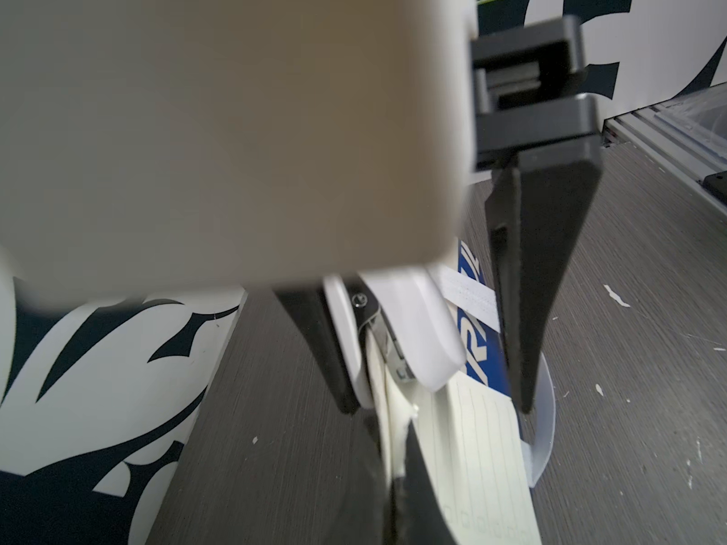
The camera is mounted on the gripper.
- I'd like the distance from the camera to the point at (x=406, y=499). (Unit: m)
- 0.062 m
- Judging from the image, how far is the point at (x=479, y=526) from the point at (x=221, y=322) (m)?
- 0.524 m
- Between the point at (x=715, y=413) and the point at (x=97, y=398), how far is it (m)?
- 0.615 m
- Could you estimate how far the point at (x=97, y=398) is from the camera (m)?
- 0.369 m
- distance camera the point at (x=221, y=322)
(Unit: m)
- 0.550 m
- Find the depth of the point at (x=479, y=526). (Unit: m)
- 0.112 m
